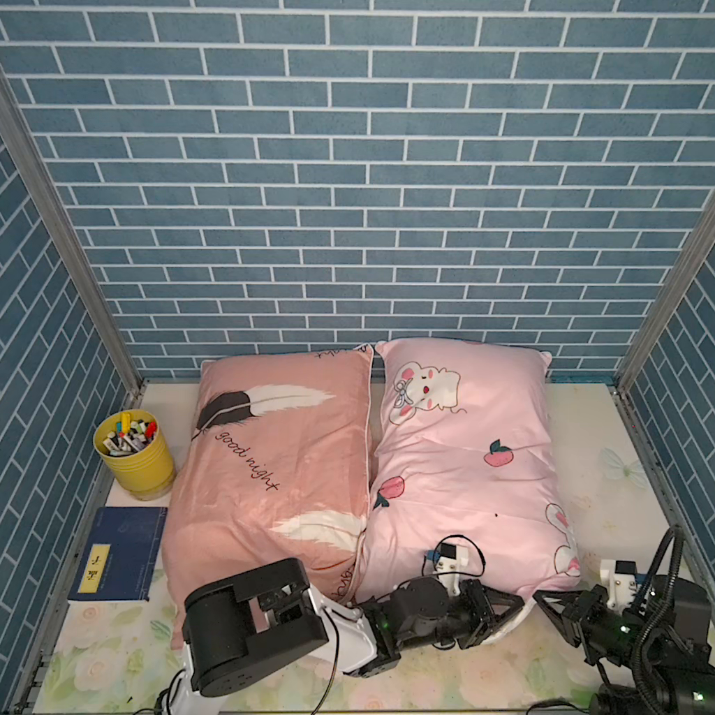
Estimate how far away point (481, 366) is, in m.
1.157
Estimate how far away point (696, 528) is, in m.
1.023
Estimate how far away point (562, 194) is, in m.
0.922
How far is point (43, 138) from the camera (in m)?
0.847
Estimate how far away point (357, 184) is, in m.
0.907
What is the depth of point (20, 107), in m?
0.811
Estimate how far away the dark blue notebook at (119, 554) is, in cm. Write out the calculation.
Actual size ≈ 13.4 cm
Edge pixels: (84, 547), (154, 562)
Size in pixels = √((154 − 84)² + (562 − 547)²) = 72 px
Focal length ≈ 510 px
Depth = focal length × actual size ÷ size in pixels = 510 × 13.4 ÷ 72 = 94.9 cm
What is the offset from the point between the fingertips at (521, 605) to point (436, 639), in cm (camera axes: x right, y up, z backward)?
-13.8, -3.0, 5.3
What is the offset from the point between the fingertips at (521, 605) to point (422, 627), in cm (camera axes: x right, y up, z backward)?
-16.4, 1.1, 11.3
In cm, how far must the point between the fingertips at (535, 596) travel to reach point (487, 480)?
21.9
